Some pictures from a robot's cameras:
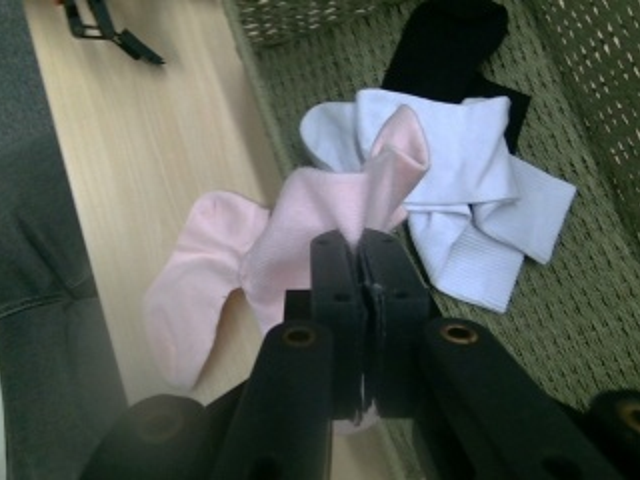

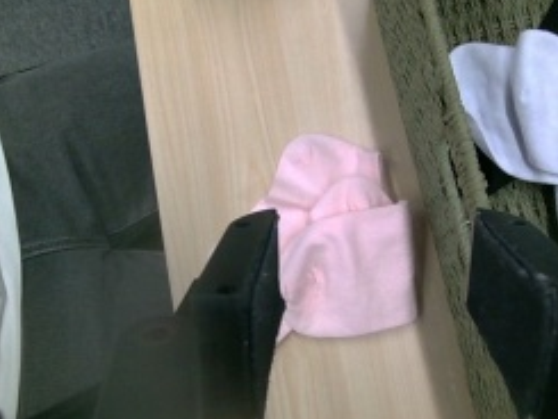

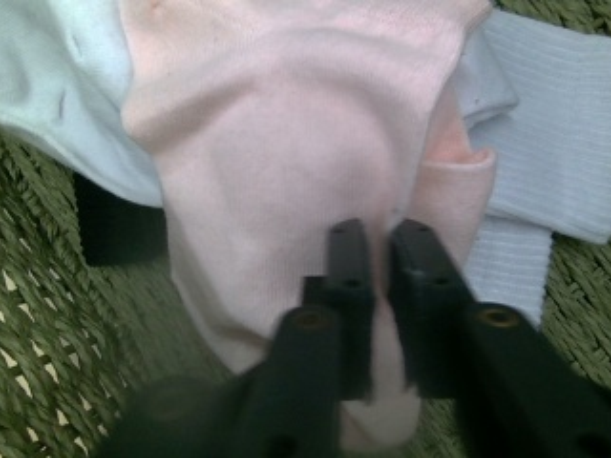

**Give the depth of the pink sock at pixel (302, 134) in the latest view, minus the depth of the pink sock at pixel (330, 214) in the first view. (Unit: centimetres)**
-3.6 cm

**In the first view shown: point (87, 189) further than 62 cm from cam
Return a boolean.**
false

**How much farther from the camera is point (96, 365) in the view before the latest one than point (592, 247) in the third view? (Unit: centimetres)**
28.8 cm

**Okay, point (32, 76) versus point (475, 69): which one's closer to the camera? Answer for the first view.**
point (475, 69)

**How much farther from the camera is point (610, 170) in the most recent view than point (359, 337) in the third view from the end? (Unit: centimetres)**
4.5 cm

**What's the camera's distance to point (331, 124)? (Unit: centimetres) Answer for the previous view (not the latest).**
34.9 cm

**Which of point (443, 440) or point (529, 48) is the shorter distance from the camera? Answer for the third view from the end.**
point (443, 440)

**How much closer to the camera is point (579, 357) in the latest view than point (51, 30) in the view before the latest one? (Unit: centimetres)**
98.9 cm

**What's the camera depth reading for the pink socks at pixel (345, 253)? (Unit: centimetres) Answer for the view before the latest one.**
31.0 cm

